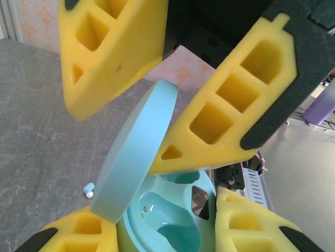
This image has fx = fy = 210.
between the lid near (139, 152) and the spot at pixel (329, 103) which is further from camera spot at pixel (329, 103)
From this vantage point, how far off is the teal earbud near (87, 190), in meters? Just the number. 0.363
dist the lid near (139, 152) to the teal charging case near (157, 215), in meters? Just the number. 0.031
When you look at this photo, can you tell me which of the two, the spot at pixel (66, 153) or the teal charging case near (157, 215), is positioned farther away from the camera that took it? spot at pixel (66, 153)
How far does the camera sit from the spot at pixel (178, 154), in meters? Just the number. 0.066
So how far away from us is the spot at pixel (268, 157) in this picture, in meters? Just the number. 0.575
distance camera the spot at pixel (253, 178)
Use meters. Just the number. 0.499
